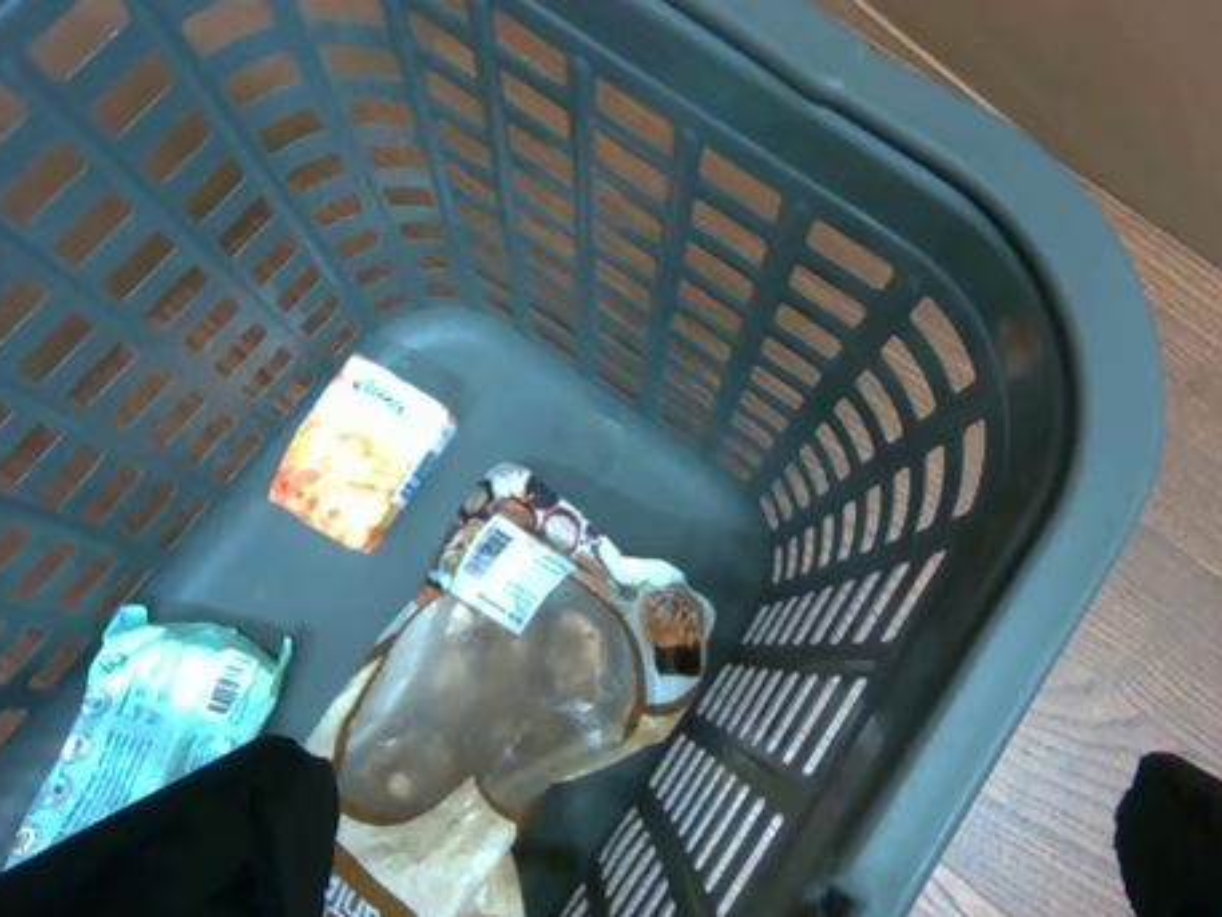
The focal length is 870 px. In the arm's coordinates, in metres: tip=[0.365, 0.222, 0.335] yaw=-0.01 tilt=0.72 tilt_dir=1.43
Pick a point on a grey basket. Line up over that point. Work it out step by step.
Grey basket: pixel (1038, 351)
Where the gripper would land: (643, 733)
Error right in the image ≈ 0.079 m
Error up in the image ≈ 0.086 m
Image right, in the arm's axes = (cos(yaw), sin(yaw)) = (cos(-0.01), sin(-0.01)) = (1.000, -0.010)
Image up, in the arm's axes = (-sin(yaw), cos(yaw)) = (0.010, 1.000)
Move = error right * image right + error up * image up = 0.079 * (1.000, -0.010) + 0.086 * (0.010, 1.000) = (0.080, 0.085) m
Goal = tip + move = (0.365, 0.222) + (0.080, 0.085) = (0.445, 0.307) m
Distance to move = sqrt(0.080^2 + 0.085^2) = 0.117 m
Lined up already (within 0.02 m)? 0.117 >= 0.02, so no
